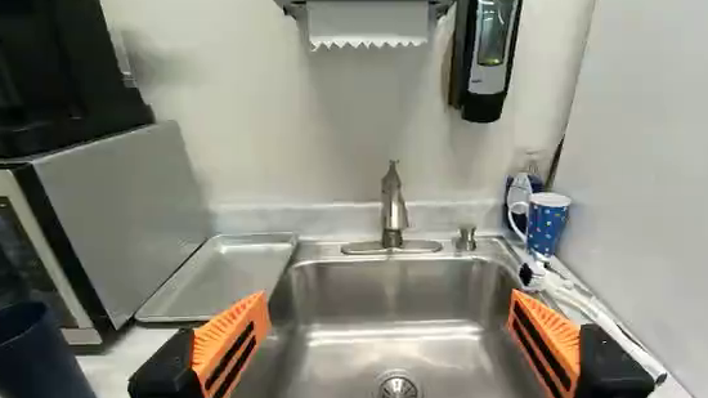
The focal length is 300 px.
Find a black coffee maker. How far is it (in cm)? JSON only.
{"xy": [44, 86], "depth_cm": 41.7}
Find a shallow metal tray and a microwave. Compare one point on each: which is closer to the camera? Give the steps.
Shallow metal tray: at (233, 267), depth ≈ 68.0 cm
Microwave: at (79, 229), depth ≈ 40.8 cm
Depths: 40.8 < 68.0
Closer: microwave
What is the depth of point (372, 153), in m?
0.746
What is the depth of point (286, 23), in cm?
61.7
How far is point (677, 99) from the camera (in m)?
0.412
